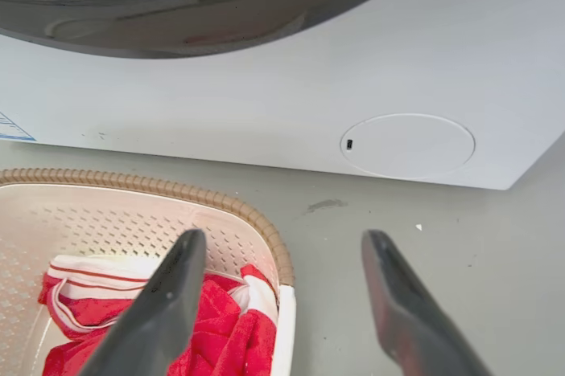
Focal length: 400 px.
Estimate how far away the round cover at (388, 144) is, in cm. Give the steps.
Physical size ≈ 12.2 cm
Edge pixels: (340, 141), (473, 151)
Size in pixels = √((473 − 340)² + (151 − 141)²) = 133 px
Depth = focal length × physical size / size in pixels = 400 × 12.2 / 133 = 36.7 cm
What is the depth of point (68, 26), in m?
0.236
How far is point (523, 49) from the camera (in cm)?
25.1
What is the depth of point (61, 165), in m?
0.509
